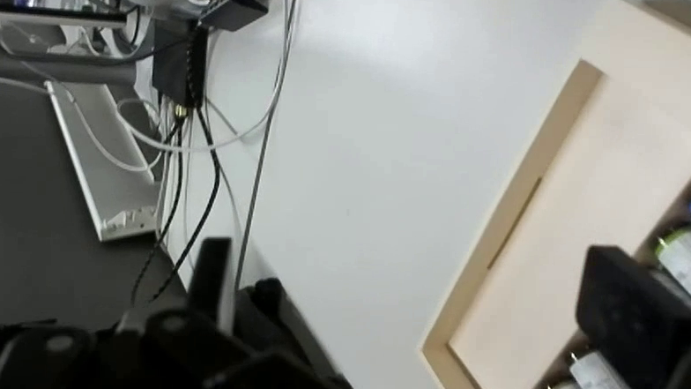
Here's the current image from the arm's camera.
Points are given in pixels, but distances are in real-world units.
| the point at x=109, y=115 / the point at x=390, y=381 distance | 112.7 cm |
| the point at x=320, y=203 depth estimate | 67.4 cm |
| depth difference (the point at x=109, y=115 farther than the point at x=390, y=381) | 89.1 cm |
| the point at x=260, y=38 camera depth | 77.5 cm |
